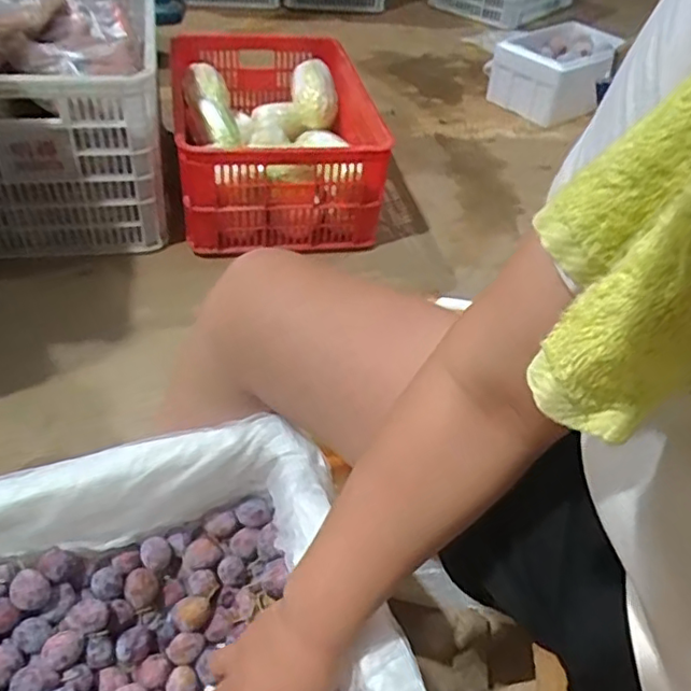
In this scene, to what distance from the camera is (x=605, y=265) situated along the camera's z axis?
0.729 feet

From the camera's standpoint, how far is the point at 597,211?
8.44 inches

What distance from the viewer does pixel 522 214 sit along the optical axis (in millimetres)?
1573

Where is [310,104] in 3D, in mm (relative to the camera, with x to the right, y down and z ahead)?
(-82, -565, 1528)

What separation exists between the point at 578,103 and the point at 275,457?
1757mm

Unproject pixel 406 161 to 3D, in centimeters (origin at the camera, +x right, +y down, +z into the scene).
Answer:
(15.3, -46.1, 163.4)

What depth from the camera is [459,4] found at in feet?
8.336

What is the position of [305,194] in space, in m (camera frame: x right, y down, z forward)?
(-0.078, -0.294, 1.264)

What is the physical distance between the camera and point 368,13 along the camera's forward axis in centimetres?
227.6

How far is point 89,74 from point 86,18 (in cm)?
34.4

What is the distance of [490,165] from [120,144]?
0.950 metres

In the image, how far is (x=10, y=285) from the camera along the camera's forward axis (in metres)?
1.165

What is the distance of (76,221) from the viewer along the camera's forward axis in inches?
47.18

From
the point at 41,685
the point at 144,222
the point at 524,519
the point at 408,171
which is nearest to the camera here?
the point at 524,519

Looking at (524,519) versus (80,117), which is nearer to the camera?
(524,519)

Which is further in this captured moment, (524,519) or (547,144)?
(547,144)

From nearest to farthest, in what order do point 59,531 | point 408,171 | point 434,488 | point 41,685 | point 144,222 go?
point 434,488
point 41,685
point 59,531
point 144,222
point 408,171

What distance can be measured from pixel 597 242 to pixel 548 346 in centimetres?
4.1

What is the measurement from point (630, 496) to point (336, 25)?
2211 millimetres

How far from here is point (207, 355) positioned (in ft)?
1.935

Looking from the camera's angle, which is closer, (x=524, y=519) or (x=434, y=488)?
(x=434, y=488)

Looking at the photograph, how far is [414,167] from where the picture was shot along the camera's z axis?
5.412ft

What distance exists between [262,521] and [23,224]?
0.820 metres
